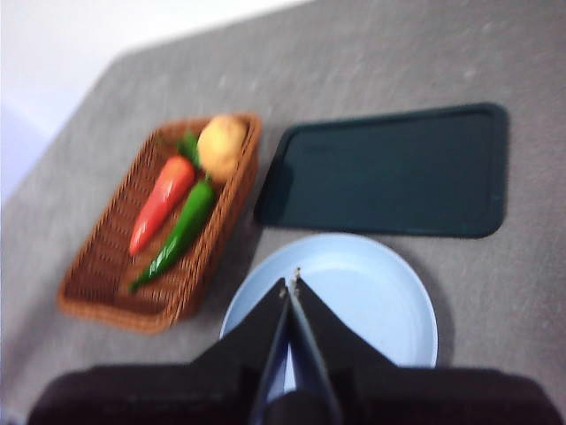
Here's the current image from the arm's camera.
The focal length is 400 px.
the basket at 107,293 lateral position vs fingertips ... Left 21 centimeters
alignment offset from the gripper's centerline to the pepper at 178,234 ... Left 13 centimeters, then down 12 centimeters
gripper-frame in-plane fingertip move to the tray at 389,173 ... Right 11 centimeters, then down 4 centimeters
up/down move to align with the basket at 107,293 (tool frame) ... Down 18 centimeters
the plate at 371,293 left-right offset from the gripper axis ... Right 8 centimeters
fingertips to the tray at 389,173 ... 32 centimeters
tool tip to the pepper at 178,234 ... 35 centimeters
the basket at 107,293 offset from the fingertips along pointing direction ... 28 centimeters
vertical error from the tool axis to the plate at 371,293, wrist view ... Down 13 centimeters
